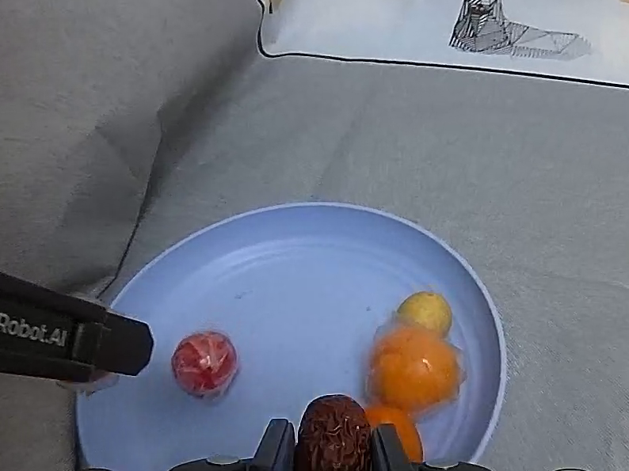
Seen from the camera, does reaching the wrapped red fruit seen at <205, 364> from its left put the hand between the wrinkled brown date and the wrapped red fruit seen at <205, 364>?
no
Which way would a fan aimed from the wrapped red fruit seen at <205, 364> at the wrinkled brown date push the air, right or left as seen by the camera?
right
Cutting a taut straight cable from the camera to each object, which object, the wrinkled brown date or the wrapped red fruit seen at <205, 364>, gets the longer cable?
the wrapped red fruit
